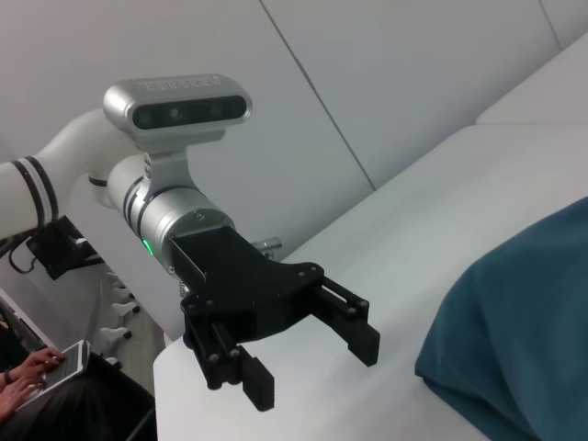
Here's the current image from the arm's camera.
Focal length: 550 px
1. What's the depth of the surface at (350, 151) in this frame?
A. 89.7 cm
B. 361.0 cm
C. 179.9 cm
A
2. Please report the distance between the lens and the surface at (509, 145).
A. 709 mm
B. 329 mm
A
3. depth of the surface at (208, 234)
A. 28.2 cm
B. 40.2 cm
B
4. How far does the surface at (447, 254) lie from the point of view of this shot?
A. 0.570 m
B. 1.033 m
A
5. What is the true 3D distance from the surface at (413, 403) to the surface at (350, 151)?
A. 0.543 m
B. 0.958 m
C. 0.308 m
A
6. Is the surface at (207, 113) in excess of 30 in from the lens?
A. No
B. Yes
A
